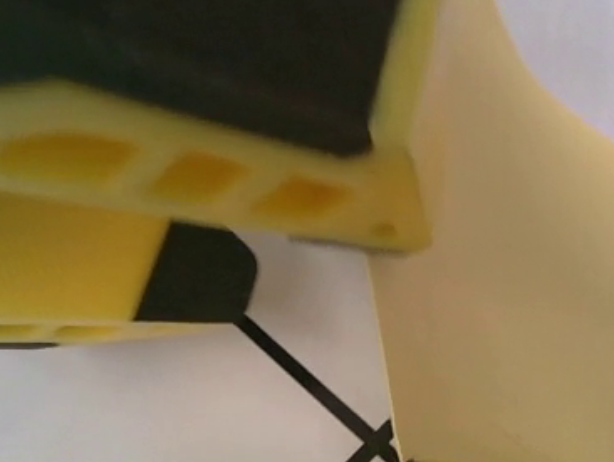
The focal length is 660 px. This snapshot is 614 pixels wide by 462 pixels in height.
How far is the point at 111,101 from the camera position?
0.05 metres

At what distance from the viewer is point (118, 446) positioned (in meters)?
0.15

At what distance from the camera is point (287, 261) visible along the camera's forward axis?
0.18m

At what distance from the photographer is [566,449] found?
0.463 ft

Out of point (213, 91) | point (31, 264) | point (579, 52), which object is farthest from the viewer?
point (579, 52)

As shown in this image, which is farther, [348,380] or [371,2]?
[348,380]

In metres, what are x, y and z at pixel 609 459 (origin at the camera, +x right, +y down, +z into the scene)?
(0.068, 0.051, 0.140)

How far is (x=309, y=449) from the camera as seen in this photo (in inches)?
5.85

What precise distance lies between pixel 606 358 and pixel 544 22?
14.5cm

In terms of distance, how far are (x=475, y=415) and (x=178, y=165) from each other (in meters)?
0.11

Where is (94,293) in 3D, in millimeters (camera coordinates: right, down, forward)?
(-35, 10, 115)

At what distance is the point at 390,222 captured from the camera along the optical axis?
0.08 metres

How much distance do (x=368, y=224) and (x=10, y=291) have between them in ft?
0.20

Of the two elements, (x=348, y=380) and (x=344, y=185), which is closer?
(x=344, y=185)

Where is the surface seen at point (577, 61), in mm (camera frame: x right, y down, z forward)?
(97, -61, 230)

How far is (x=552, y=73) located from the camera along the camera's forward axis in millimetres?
227

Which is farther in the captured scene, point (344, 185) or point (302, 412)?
point (302, 412)

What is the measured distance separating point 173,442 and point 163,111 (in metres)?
0.12

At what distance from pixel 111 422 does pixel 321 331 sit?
5.3 cm

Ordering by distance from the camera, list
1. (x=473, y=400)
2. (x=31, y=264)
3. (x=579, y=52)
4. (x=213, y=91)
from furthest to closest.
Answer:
(x=579, y=52)
(x=473, y=400)
(x=31, y=264)
(x=213, y=91)

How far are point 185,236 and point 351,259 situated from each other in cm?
6.4

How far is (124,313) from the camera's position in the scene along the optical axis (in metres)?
0.12

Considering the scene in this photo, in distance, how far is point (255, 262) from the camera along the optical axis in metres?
0.14
